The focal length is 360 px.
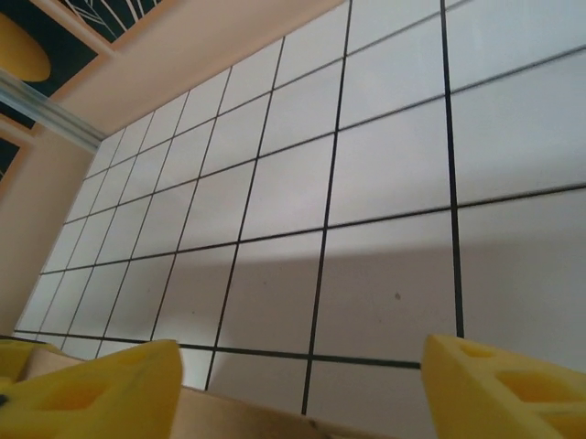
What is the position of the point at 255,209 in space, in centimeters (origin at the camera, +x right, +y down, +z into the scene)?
(-3.6, -1.3, 35.9)

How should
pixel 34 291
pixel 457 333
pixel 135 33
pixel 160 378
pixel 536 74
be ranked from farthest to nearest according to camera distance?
pixel 34 291 → pixel 135 33 → pixel 536 74 → pixel 457 333 → pixel 160 378

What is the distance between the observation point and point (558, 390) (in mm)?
66

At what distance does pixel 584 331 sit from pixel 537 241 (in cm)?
5.0

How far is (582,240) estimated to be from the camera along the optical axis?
18.7cm

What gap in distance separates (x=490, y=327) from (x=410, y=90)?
0.661 ft

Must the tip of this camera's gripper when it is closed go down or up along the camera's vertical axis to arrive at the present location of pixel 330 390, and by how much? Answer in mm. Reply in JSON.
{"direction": "down", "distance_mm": 74}

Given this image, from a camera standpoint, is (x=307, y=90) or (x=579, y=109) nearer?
(x=579, y=109)

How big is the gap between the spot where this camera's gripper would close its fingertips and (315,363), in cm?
16.8

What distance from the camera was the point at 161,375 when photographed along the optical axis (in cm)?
8.3

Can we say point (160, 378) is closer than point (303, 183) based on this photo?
Yes

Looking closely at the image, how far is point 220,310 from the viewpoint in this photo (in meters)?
0.328

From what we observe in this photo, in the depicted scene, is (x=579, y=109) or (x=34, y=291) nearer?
(x=579, y=109)

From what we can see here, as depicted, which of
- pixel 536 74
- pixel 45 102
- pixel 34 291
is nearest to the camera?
pixel 536 74

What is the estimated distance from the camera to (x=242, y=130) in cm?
44.1

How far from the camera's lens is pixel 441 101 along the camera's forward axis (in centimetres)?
28.0

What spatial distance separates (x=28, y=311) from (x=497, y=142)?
0.721 meters

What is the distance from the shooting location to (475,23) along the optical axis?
0.962 feet

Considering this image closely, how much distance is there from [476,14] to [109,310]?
497 mm

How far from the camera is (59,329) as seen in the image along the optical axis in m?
0.508

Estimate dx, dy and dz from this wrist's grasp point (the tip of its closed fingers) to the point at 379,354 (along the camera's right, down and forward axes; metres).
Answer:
(0.052, 0.048, 0.132)

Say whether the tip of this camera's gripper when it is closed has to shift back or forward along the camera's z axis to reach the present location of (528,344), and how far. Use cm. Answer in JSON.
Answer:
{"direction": "forward", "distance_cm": 8.9}

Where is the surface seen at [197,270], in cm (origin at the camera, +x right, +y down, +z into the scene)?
(-9.9, 4.9, 37.5)

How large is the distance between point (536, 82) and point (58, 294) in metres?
0.658

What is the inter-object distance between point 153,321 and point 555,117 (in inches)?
15.33

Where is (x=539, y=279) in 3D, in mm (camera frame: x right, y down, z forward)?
(132, 30, 191)

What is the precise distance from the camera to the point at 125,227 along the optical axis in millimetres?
521
